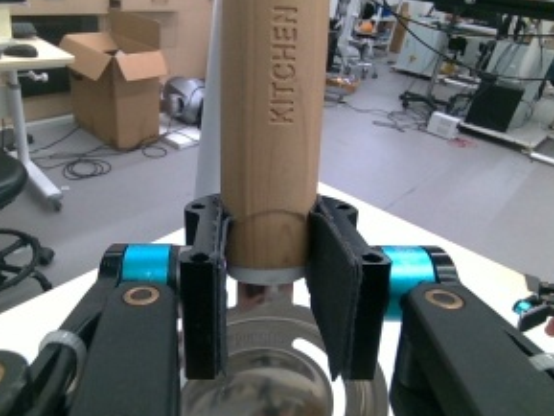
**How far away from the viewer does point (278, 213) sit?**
It's roughly 9.8 cm from the lens.

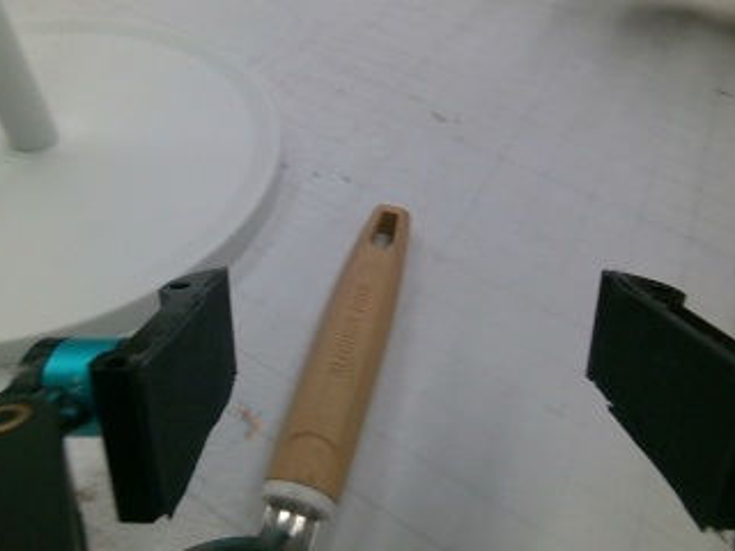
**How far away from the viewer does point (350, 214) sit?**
It's roughly 21.9 cm from the lens.

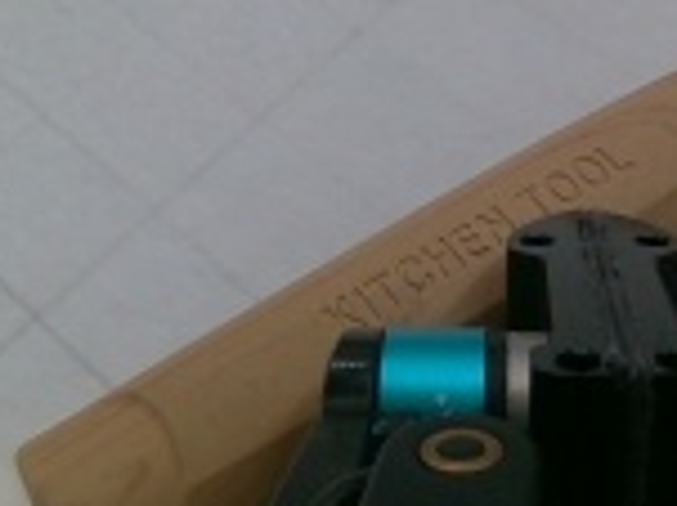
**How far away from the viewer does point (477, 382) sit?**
It's roughly 7.7 cm from the lens.

